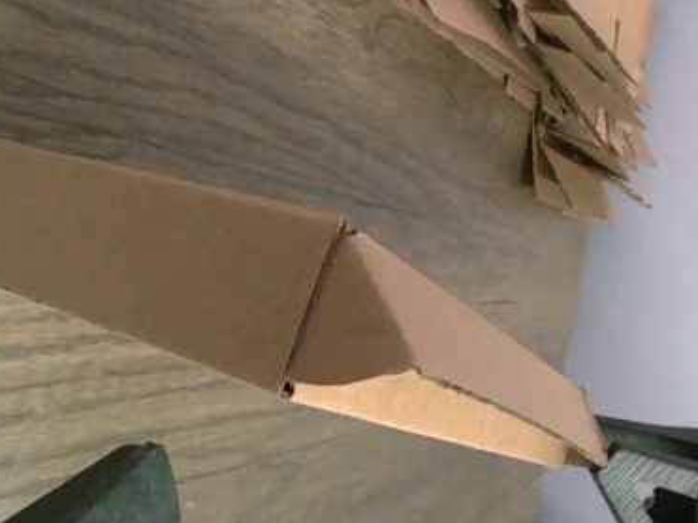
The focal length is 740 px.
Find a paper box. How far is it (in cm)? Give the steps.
Location: (266, 292)
Edge pixels: (230, 374), (295, 207)
Size in the image = √((295 − 230)² + (374 − 207)²) = 179 px
Real size ≈ 3.1 cm
Depth = focal length × real size ÷ size in the image = 740 × 3.1 ÷ 179 = 12.8 cm
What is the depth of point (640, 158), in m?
0.724
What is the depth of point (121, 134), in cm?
24.0
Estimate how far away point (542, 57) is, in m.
0.443
